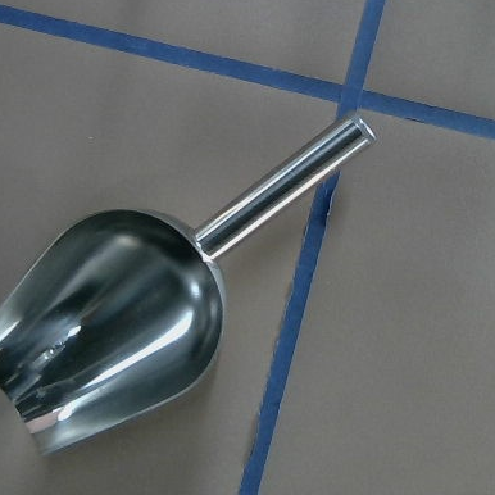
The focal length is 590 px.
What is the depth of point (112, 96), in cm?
33.3
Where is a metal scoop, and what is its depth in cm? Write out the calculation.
Position in the image: (107, 331)
Edges: (9, 396), (371, 132)
Size in the image = √((371 − 9)² + (396 − 132)²) = 448 px
Actual size ≈ 22.8 cm
Depth = focal length × actual size ÷ size in the image = 590 × 22.8 ÷ 448 = 30.0 cm
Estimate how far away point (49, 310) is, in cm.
30.2
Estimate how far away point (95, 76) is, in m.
0.33
